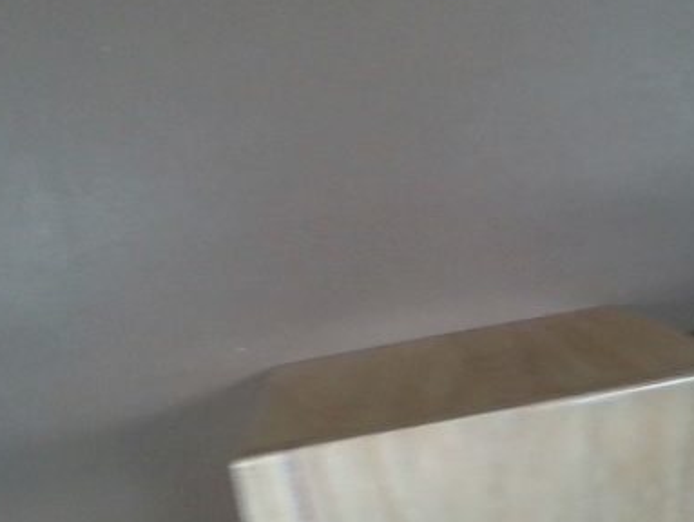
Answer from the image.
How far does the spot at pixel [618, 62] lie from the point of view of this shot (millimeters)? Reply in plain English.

The z-distance from the camera to the spot at pixel [618, 62] is 521 millimeters.

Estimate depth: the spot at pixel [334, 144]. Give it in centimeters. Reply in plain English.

Looking through the camera, the spot at pixel [334, 144] is about 52.6 centimeters away.

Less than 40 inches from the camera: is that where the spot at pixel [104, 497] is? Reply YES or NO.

YES

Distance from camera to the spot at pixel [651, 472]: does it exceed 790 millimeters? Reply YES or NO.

NO

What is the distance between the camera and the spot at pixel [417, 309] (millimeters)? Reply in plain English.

Looking through the camera, the spot at pixel [417, 309] is about 533 millimeters away.

